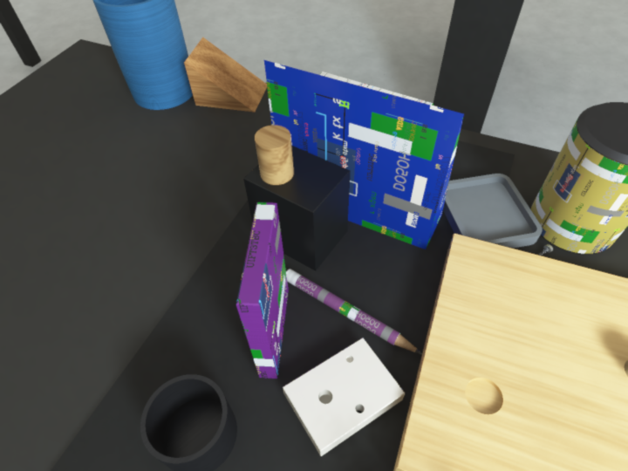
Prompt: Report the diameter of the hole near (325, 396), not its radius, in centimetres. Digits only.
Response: 1.0

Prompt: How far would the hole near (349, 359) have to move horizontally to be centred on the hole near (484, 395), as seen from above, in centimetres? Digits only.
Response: 9.2

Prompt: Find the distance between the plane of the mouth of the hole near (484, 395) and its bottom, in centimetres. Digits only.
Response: 0.4

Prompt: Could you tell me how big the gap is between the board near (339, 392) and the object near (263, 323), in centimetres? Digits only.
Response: 1.2

